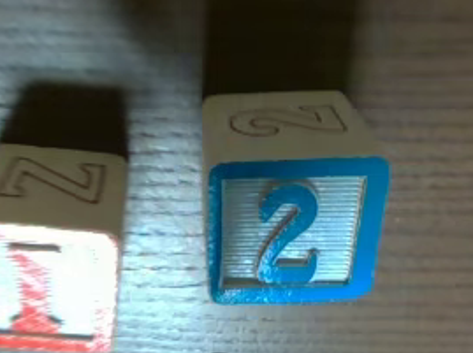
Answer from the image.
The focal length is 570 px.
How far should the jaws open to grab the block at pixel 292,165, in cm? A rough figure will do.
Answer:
3
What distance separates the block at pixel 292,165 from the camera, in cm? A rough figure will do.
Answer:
9
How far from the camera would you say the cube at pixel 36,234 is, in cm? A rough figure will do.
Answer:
10
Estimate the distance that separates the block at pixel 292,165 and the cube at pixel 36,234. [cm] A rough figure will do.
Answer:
4
